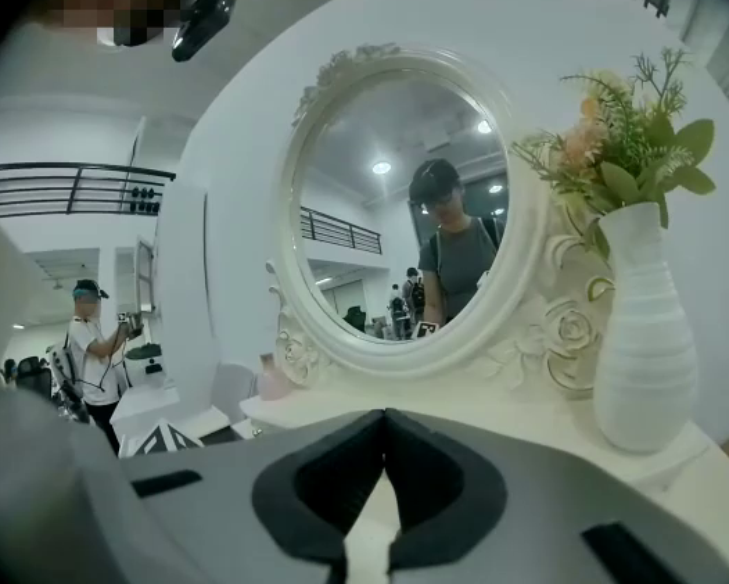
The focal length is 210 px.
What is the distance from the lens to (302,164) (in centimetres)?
47.0

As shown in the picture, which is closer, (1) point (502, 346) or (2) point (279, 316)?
(1) point (502, 346)

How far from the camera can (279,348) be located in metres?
0.489

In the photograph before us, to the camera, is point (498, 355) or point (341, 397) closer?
point (498, 355)

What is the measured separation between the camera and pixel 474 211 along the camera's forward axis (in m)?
0.267

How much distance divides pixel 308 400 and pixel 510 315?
40.0 cm

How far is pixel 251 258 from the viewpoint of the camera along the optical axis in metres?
0.658

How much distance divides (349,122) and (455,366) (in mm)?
518

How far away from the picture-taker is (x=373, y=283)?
1.258 ft

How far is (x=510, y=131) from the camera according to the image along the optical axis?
202mm

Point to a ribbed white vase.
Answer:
(646, 340)

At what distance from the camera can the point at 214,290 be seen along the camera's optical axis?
0.928m

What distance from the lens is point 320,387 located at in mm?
425

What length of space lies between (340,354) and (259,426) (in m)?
0.242

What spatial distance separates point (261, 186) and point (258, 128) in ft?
1.025

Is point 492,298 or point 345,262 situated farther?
point 345,262

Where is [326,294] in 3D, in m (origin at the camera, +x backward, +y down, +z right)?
(-0.441, 0.005, -0.081)

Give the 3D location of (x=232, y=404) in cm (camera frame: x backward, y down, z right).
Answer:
(-67.1, 41.6, -51.4)
